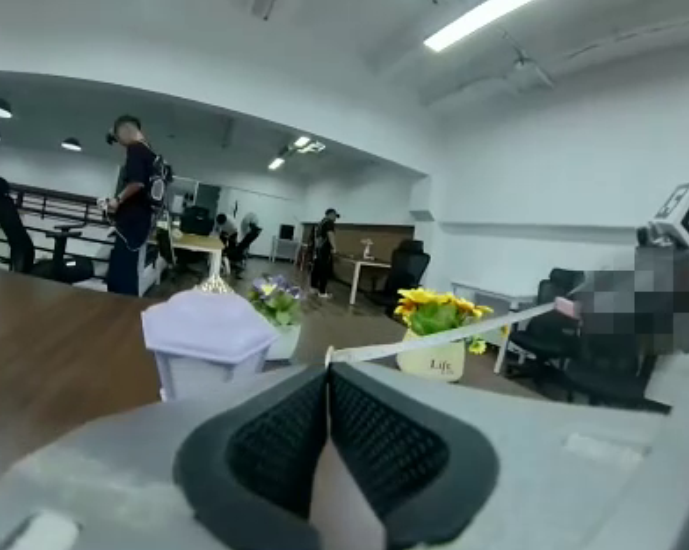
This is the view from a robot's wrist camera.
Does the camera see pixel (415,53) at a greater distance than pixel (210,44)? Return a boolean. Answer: true
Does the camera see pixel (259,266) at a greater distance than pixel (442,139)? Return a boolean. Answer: true
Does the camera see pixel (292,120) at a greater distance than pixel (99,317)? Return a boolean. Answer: true
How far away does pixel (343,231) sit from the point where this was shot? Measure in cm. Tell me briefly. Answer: Looking through the camera, pixel (343,231) is about 550 cm away.
